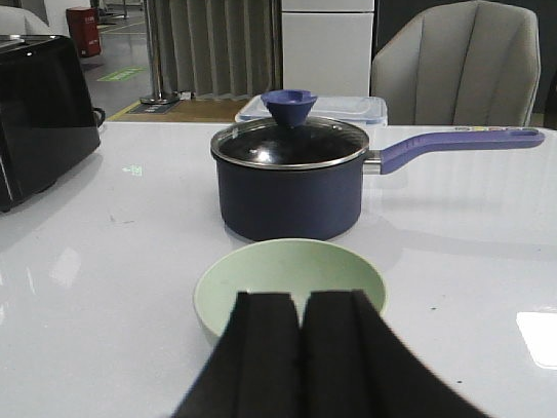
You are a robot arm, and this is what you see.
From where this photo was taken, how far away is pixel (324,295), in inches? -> 4.6in
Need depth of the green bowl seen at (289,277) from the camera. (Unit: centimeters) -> 42.9cm
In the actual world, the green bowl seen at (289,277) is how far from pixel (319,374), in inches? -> 13.4in
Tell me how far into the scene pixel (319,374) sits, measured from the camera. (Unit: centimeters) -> 9.0cm
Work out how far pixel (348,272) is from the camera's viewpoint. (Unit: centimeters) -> 40.4cm
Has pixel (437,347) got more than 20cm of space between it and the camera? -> yes
